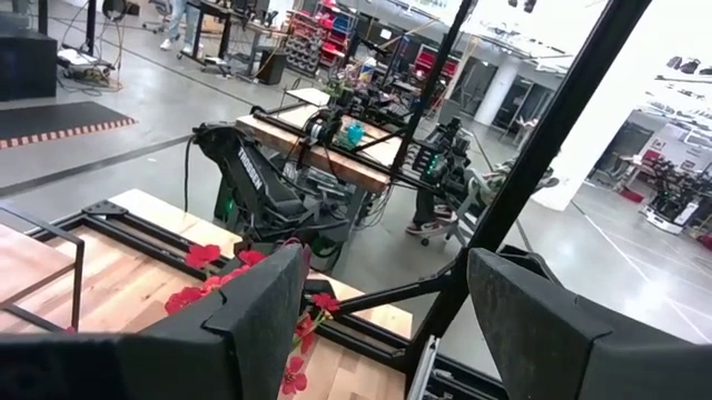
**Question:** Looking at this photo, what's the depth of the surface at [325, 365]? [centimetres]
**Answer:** Approx. 65.6cm.

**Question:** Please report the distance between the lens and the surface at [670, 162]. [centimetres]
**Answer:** Approx. 508.5cm.

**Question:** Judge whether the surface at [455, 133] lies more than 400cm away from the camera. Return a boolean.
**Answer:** False

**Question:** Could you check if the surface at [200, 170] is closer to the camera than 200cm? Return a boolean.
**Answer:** False

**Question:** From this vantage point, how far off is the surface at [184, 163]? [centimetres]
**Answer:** Approx. 279.9cm.

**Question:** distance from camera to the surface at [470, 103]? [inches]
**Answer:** Approx. 199.4in.

